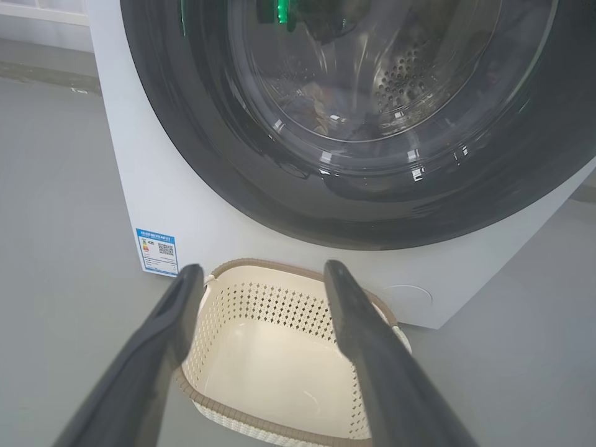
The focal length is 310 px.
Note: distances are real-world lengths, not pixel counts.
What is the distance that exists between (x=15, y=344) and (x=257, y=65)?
1.819 ft

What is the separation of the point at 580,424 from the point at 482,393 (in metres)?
0.183

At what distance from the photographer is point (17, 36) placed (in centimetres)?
98.2

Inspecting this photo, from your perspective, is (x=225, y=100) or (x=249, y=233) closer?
(x=225, y=100)

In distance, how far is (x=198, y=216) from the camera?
1.473 feet

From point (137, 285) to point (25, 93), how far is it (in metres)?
0.911

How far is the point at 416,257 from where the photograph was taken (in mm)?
479

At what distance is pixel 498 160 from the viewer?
0.330m

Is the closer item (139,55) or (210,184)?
(139,55)

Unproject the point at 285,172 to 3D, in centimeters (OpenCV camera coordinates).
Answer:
(-1.5, -6.1, 36.6)

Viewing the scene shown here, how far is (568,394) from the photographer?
1.923ft

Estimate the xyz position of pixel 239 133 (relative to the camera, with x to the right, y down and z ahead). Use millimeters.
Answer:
(-66, -104, 341)

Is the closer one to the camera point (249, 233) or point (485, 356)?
point (249, 233)

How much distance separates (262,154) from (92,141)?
732 millimetres

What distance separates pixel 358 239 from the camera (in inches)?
15.83

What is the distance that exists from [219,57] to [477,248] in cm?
42.8

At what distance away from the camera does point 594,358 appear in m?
0.663

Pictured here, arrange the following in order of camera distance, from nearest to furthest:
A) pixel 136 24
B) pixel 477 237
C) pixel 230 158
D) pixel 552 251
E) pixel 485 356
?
pixel 136 24 → pixel 230 158 → pixel 477 237 → pixel 485 356 → pixel 552 251

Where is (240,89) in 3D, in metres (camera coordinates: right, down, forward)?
(-0.064, -0.151, 0.332)

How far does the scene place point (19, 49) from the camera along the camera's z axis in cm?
98.3

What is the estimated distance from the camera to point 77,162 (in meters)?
0.752

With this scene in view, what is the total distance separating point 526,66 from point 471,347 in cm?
52.1

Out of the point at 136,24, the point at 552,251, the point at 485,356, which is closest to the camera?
the point at 136,24
